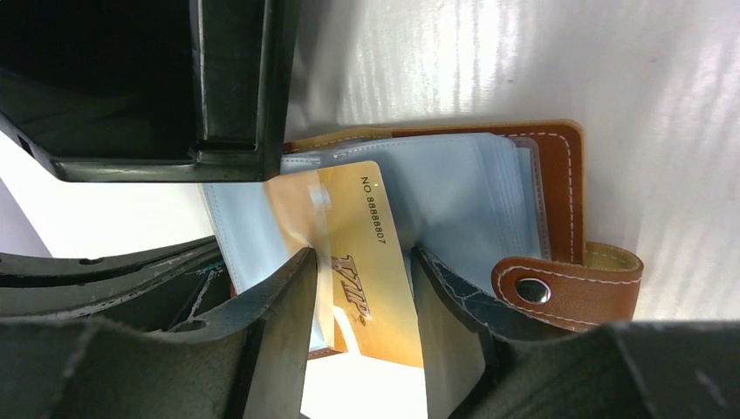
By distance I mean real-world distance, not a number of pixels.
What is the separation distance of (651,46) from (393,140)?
0.07 metres

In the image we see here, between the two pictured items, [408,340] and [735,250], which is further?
[408,340]

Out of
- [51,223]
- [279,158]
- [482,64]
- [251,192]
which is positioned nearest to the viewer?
[482,64]

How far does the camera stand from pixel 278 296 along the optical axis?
0.301ft

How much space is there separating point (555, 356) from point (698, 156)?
83 mm

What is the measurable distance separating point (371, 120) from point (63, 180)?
102 mm

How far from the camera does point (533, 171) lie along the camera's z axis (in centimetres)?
11.3

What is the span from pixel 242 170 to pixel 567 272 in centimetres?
11.1

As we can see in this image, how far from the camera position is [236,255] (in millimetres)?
175

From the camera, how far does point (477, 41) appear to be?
0.11 meters

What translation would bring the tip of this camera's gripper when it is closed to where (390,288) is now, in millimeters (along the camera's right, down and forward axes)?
(10, 14, 0)

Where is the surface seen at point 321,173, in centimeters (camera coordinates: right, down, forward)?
(-1.8, -1.4, 14.4)

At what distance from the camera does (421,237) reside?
0.462ft

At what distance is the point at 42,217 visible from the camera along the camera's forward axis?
489 mm

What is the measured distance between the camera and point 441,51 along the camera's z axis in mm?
113

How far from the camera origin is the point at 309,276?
126 mm

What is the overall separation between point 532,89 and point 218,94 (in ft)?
0.30

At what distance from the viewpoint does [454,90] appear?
116 millimetres

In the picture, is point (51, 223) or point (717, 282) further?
point (51, 223)

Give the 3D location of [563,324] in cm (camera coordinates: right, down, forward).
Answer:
(6.2, 3.6, 11.9)

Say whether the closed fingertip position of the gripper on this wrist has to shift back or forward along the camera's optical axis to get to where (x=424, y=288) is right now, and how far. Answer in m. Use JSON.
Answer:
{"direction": "back", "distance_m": 0.033}

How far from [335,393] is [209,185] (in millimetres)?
178

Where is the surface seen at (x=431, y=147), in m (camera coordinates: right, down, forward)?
(0.021, -0.021, 0.124)

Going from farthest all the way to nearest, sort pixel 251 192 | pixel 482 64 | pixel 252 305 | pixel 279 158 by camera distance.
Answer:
1. pixel 251 192
2. pixel 279 158
3. pixel 482 64
4. pixel 252 305

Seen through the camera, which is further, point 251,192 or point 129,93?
point 251,192

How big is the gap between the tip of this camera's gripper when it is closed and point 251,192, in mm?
57

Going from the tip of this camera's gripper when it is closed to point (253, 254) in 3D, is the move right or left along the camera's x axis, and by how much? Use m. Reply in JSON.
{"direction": "left", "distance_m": 0.052}
